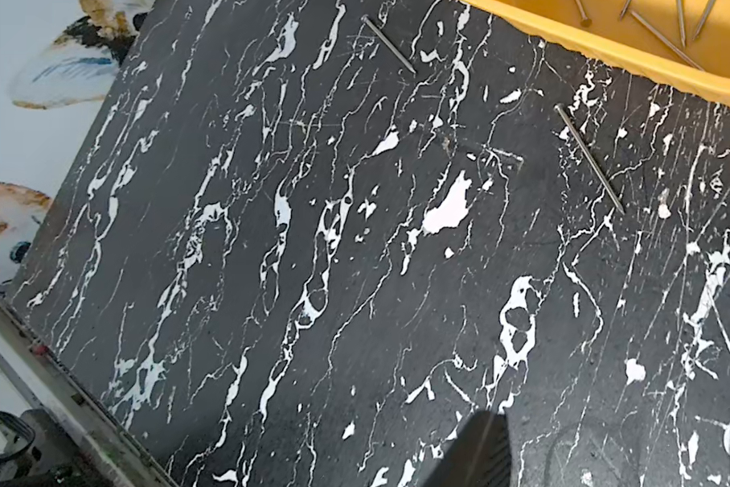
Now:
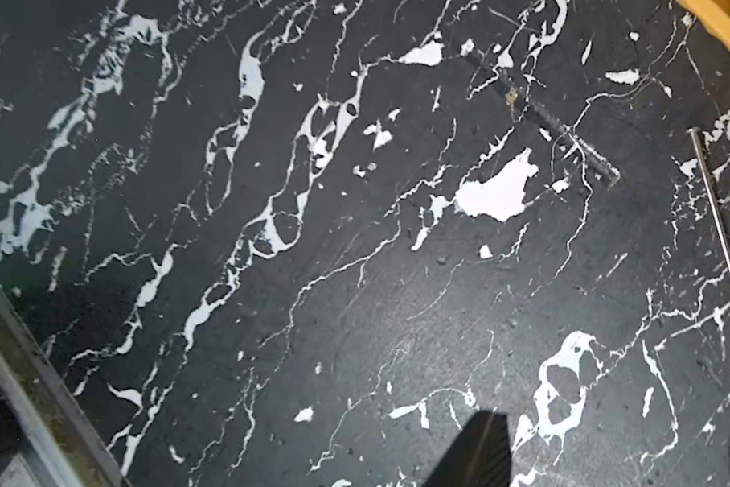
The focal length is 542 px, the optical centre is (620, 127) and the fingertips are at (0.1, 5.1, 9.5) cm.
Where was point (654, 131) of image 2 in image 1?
[537, 121]
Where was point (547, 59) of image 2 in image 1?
[463, 109]
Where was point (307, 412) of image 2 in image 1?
[350, 428]
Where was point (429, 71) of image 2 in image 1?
[392, 152]
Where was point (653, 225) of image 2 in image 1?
[551, 182]
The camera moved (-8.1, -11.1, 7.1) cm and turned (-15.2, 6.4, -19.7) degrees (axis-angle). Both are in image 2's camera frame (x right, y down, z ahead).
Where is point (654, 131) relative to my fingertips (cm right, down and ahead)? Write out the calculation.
In image 1: (537, 121)
Lens distortion: small
Corrected for the turn = (537, 121) rotated by (15.2, -6.4, 19.7) degrees = (502, -67)
Disparity in y = -67 - 131 = -198 px
Pixels from centre = -67 - 127 = -194 px
Depth = (focal length * move down - pixels from centre * move ahead) / disparity = (542 * (-11.1) - (-194) * 7.1) / (-198) = (-6016.2 - (-1377.4)) / (-198) = -4638.8 / (-198) = 23.4 cm
Right of the camera = (x - centre x) * depth / focal length = (654 - 620) * 23.4 / 542 = 1.5 cm
Down from the camera = (y - centre y) * depth / focal length = (131 - 127) * 23.4 / 542 = 0.2 cm
Offset = (right, down, depth) - fingertips = (1.5, 0.2, 23.4) - (0.1, 5.1, 9.5) = (1.4, -4.9, 13.9) cm
Between the fingers? no
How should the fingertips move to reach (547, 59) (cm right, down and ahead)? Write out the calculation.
In image 1: (463, 109)
Lens distortion: small
Corrected for the turn = (463, 109) rotated by (15.2, -6.4, 19.7) degrees = (427, -111)
Disparity in y = -111 - 59 = -170 px
Pixels from centre = -111 - 127 = -238 px
Depth = (focal length * move down - pixels from centre * move ahead) / disparity = (542 * (-11.1) - (-238) * 7.1) / (-170) = (-6016.2 - (-1689.8)) / (-170) = -4326.4 / (-170) = 25.4 cm
Right of the camera ~ -3.4 cm
Down from the camera ~ -2.9 cm
Offset = (right, down, depth) - fingertips = (-3.4, -2.9, 25.4) - (0.1, 5.1, 9.5) = (-3.5, -8.0, 15.9) cm
Between the fingers? no
